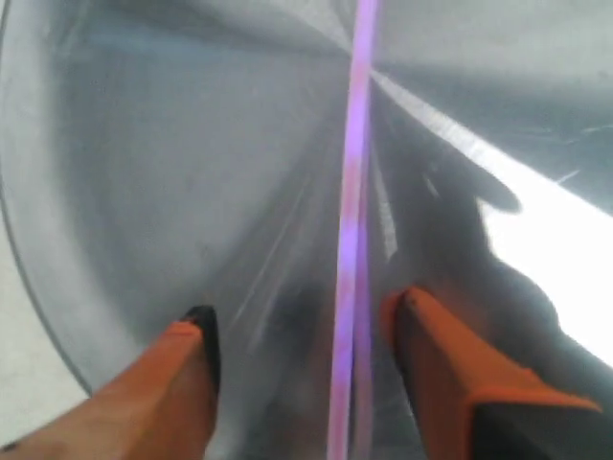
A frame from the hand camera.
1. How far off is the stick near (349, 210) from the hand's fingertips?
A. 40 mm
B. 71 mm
A
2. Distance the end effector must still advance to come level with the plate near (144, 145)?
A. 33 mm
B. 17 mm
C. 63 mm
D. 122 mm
C
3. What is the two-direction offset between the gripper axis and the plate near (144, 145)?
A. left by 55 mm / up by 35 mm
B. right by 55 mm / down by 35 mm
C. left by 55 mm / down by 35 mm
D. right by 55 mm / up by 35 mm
A
